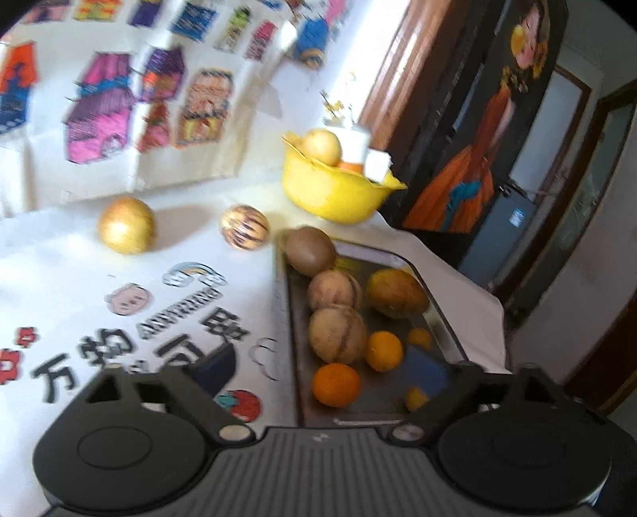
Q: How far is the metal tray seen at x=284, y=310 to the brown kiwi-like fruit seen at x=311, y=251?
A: About 3.2 inches.
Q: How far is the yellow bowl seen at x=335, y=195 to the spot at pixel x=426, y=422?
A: About 15.2 inches.
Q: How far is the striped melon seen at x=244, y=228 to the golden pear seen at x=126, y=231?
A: About 4.7 inches.
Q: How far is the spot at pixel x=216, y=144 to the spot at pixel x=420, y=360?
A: About 14.4 inches.
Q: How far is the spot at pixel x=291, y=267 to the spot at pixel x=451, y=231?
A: About 39.6 inches.
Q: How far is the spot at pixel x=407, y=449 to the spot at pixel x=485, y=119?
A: About 41.3 inches.
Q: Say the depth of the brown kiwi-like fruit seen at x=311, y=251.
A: Approximately 12.1 inches.
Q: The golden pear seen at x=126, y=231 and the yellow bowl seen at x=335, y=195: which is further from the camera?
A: Probably the yellow bowl.
